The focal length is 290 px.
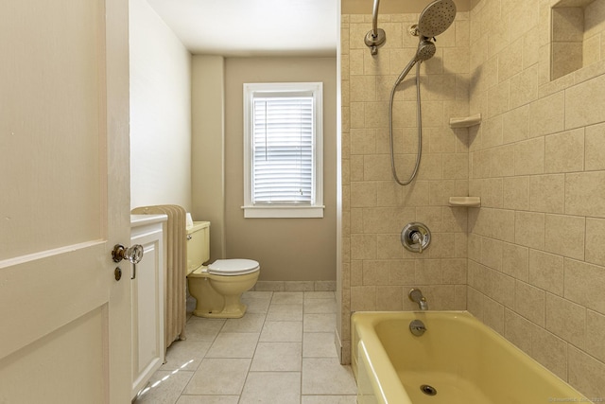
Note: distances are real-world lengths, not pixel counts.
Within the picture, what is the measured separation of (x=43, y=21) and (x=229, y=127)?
2533mm

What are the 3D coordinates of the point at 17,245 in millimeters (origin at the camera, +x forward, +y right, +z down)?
(555, -549, 84)

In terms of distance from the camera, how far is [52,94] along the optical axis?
0.63 m

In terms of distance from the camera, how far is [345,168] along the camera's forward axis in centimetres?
171

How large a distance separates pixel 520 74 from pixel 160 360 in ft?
7.63

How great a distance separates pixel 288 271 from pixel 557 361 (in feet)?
7.57

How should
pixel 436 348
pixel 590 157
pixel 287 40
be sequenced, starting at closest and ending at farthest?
pixel 590 157 < pixel 436 348 < pixel 287 40

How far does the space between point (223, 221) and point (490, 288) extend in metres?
2.39

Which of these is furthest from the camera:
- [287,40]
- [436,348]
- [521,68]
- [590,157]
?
[287,40]

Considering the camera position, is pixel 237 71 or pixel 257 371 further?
pixel 237 71

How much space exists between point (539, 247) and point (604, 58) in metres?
0.72

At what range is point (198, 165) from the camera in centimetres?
303

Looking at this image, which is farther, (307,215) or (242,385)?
(307,215)

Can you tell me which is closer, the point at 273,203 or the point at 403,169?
the point at 403,169

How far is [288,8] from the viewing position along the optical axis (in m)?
2.26

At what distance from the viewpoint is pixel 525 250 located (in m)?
1.26

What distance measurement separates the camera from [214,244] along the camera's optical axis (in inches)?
118

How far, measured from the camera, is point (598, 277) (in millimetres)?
940

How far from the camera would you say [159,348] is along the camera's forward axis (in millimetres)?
1635

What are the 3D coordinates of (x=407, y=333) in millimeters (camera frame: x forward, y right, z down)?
(1610, 589, 735)

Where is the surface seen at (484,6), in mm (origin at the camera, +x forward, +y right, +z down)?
(1534, 969, -1042)

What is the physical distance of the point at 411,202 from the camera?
170 cm

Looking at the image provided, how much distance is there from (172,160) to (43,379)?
2.20 m
